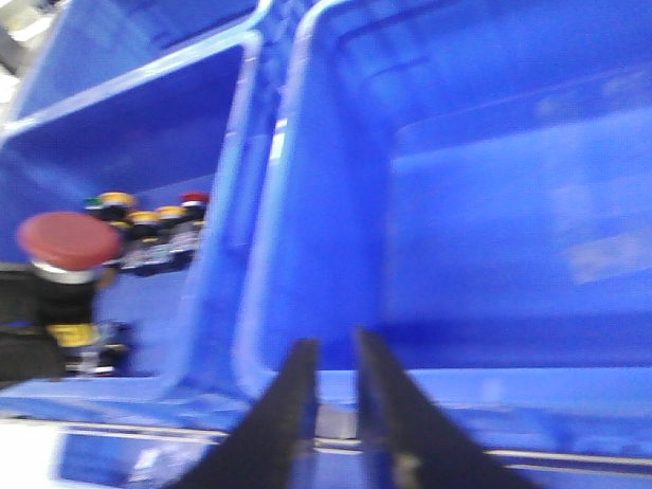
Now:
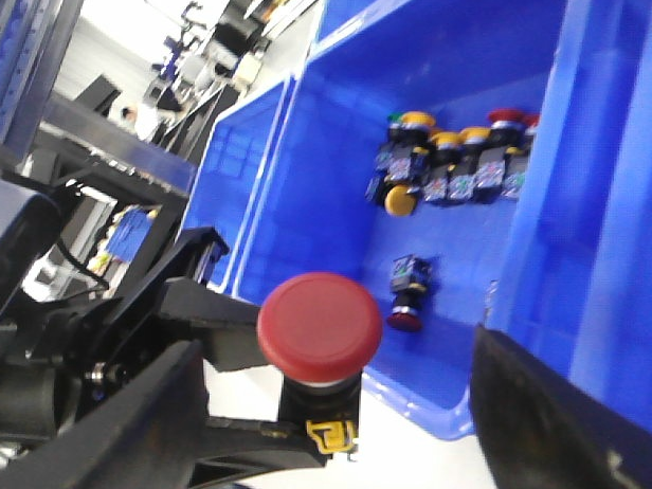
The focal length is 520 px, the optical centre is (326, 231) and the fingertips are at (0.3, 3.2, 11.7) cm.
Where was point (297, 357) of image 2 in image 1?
[55, 251]
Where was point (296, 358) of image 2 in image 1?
[54, 251]
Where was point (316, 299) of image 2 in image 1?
[67, 224]
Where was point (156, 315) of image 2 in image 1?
out of view
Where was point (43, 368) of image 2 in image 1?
out of view
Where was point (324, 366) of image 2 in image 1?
[74, 257]
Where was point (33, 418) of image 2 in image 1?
out of view
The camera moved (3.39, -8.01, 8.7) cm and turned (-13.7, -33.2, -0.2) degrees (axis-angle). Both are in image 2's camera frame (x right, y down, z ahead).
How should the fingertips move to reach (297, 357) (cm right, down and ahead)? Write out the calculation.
Match in image 1: (55, 251)
Lens distortion: small
With the camera's turn undone = (55, 251) rotated by (13.7, 33.2, 0.2) degrees = (377, 126)
Parallax in y = 126 - 357 = -231 px
Pixels from centre = 126 - 231 = -105 px
Depth = (focal length · move down - pixels from centre · move ahead) / parallax = (520 · (-8.01) - (-105) · 8.7) / (-231) = (-4165.2 - (-913.5)) / (-231) = -3251.7 / (-231) = 14.1 cm
Right of the camera = (x - centre x) · depth / focal length = (297 - 326) · 14.1 / 520 = -0.8 cm
Down from the camera = (y - centre y) · depth / focal length = (357 - 231) · 14.1 / 520 = 3.4 cm
Offset = (right, down, depth) - fingertips = (-0.8, 3.4, 14.1) - (0.3, 3.2, 11.7) = (-1.1, 0.2, 2.4) cm
Between the fingers? no
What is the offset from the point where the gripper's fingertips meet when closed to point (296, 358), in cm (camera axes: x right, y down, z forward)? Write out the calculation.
Match in image 1: (54, 251)
Lens distortion: small
With the camera's turn undone = (54, 251) rotated by (13.7, 33.2, 0.2) degrees = (376, 126)
Parallax in y = 126 - 358 = -232 px
Pixels from centre = 126 - 231 = -105 px
Depth = (focal length · move down - pixels from centre · move ahead) / parallax = (520 · (-8.01) - (-105) · 8.7) / (-232) = (-4165.2 - (-913.5)) / (-232) = -3251.7 / (-232) = 14.0 cm
Right of the camera = (x - centre x) · depth / focal length = (296 - 326) · 14.0 / 520 = -0.8 cm
Down from the camera = (y - centre y) · depth / focal length = (358 - 231) · 14.0 / 520 = 3.4 cm
Offset = (right, down, depth) - fingertips = (-0.8, 3.4, 14.0) - (0.3, 3.2, 11.7) = (-1.1, 0.2, 2.3) cm
Between the fingers? no
